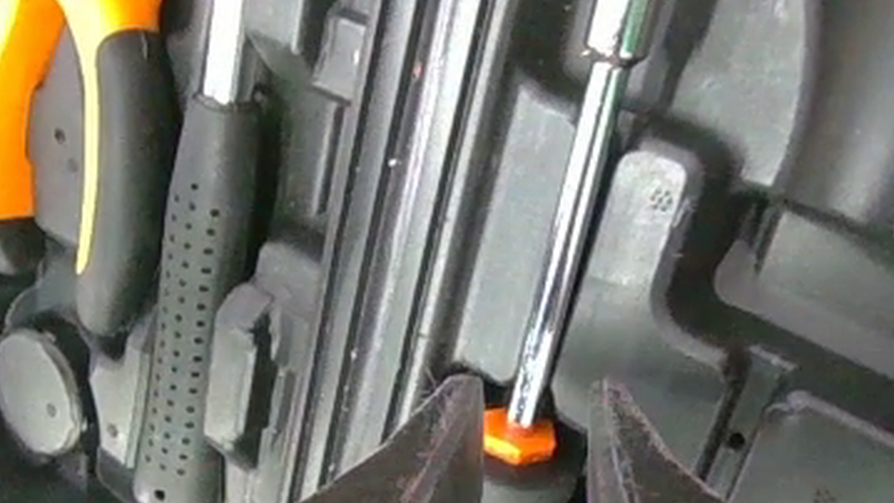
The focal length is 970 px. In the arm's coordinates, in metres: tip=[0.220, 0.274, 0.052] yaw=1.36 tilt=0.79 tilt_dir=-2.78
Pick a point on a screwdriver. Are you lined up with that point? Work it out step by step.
Screwdriver: pixel (529, 484)
Where the gripper would land, going straight down: (575, 379)
Offset right in the picture ≈ -0.008 m
Offset up in the picture ≈ -0.020 m
Picture right, in the arm's axes = (cos(yaw), sin(yaw)) = (cos(1.36), sin(1.36)) = (0.209, 0.978)
Picture up, in the arm's axes = (-sin(yaw), cos(yaw)) = (-0.978, 0.209)
Move = offset right × picture right + offset up × picture up = -0.008 × (0.209, 0.978) + (-0.020) × (-0.978, 0.209) = (0.018, -0.012) m
New position = tip + move = (0.220, 0.274) + (0.018, -0.012) = (0.238, 0.262) m
Distance to move = √(0.018² + (-0.012)²) = 0.022 m
Lined up (within 0.02 m)? 0.022 ≥ 0.02, so no
